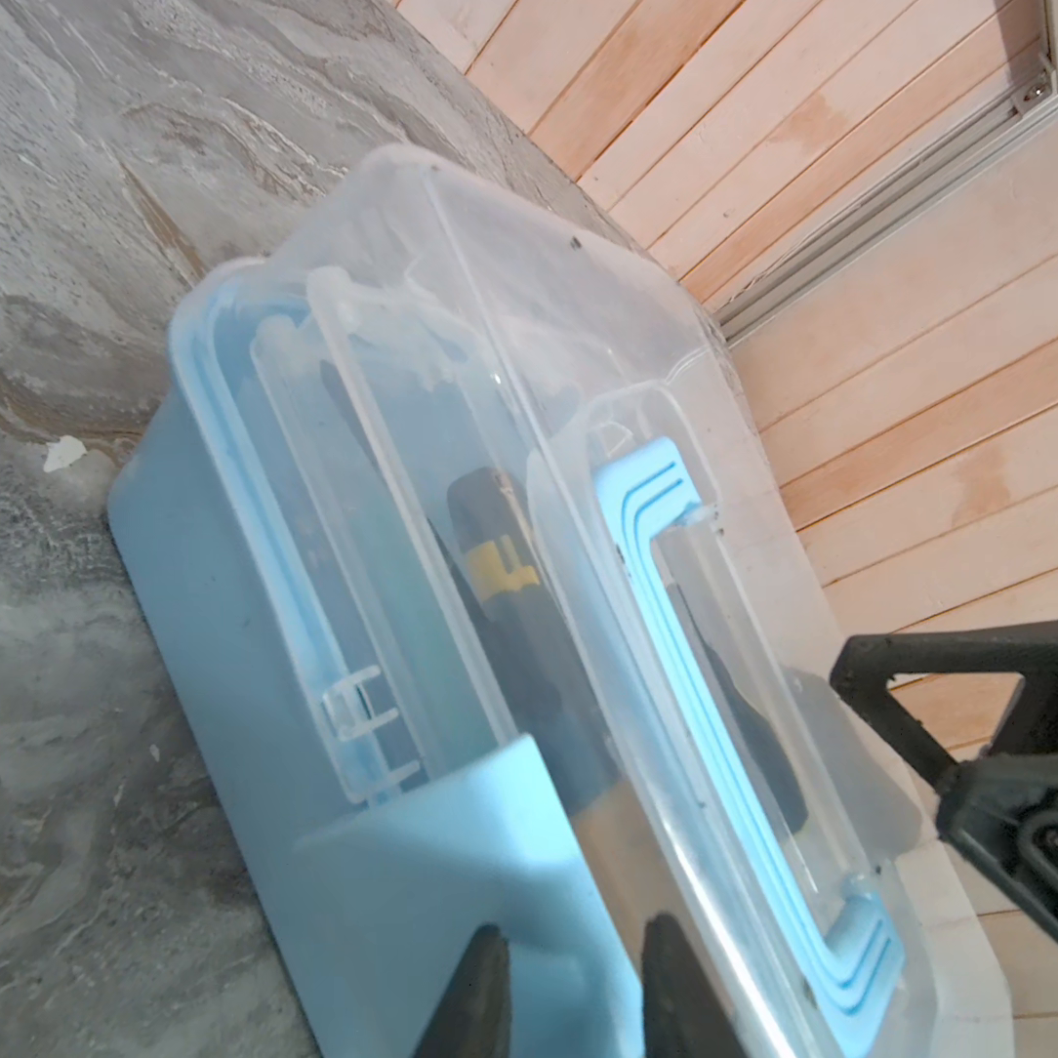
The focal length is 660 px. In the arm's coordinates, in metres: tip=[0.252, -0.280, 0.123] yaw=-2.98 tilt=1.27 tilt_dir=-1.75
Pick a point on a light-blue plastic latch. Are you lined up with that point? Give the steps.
Light-blue plastic latch: at (459, 868)
Spot straight below the gripper: (211, 1028)
Offset right in the picture ≈ -0.002 m
Offset up in the picture ≈ 0.017 m
Picture right, in the arm's axes = (cos(yaw), sin(yaw)) = (cos(-2.98), sin(-2.98)) = (-0.987, -0.161)
Picture up, in the arm's axes = (-sin(yaw), cos(yaw)) = (0.161, -0.987)
Move = offset right × picture right + offset up × picture up = -0.002 × (-0.987, -0.161) + 0.017 × (0.161, -0.987) = (0.005, -0.016) m
New position = tip + move = (0.252, -0.280) + (0.005, -0.016) = (0.257, -0.296) m
Distance to move = √(0.005² + (-0.016)²) = 0.017 m
Lined up (within 0.02 m)? 0.017 < 0.02, so yes
